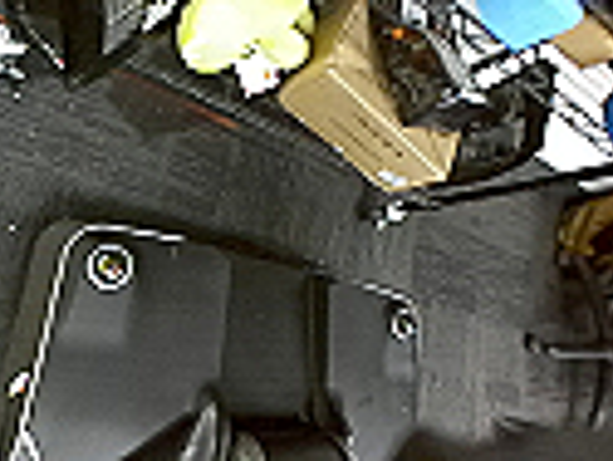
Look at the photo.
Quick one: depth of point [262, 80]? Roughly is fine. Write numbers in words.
Seventy-six centimetres.
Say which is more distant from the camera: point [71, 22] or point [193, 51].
Point [193, 51].
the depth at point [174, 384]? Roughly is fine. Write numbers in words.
Fifty-four centimetres.
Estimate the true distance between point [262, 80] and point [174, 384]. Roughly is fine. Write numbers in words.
Fifty-two centimetres.
